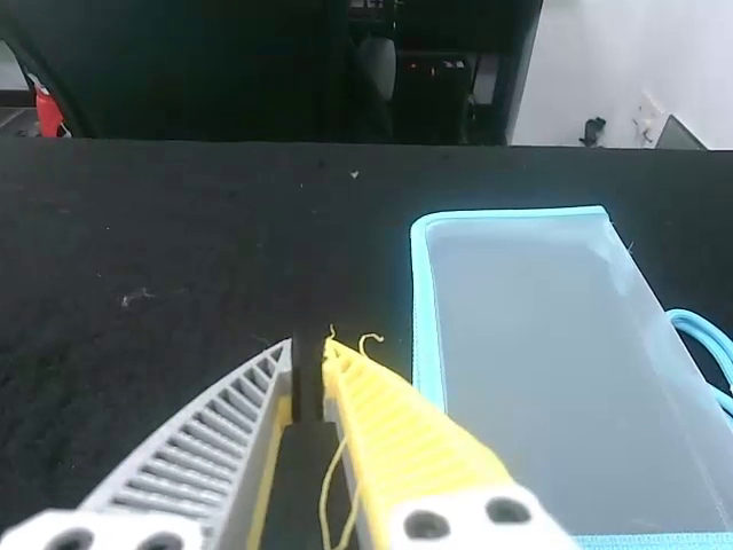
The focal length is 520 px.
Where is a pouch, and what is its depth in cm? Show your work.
Position in the image: (549, 356)
Endpoints: (412, 373), (697, 368)
Span in pixels = sqrt((697 - 412)^2 + (373 - 368)^2) = 285 px
Physical span: about 14.2 cm
Distance from the camera = focal length * physical span / span in pixels = 520 * 14.2 / 285 = 25.9 cm
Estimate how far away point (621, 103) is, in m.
1.58
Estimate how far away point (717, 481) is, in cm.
20.8
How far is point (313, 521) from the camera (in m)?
0.21
